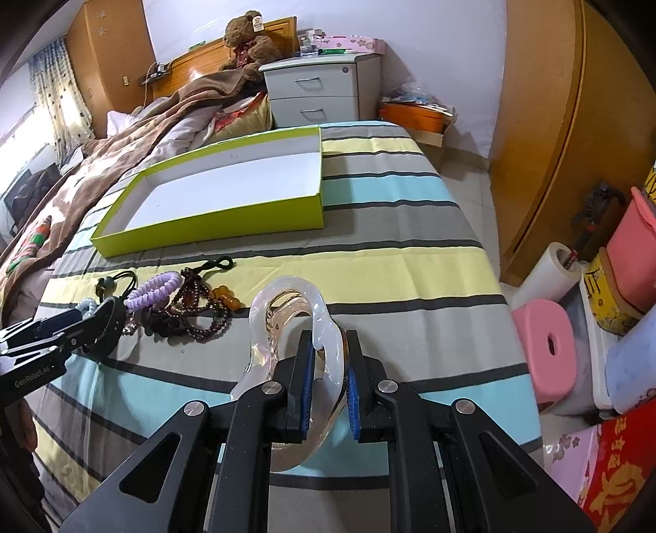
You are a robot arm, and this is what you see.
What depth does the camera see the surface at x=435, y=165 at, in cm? roughly 105.4 cm
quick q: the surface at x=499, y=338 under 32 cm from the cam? yes
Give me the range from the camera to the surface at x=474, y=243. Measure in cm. roughly 17.6 cm
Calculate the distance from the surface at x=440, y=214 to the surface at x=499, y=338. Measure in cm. roughly 11.6 cm
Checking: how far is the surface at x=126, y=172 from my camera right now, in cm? roughly 52.2 cm
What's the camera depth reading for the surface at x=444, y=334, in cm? roughly 13.7 cm
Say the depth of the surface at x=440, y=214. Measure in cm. roughly 19.9 cm
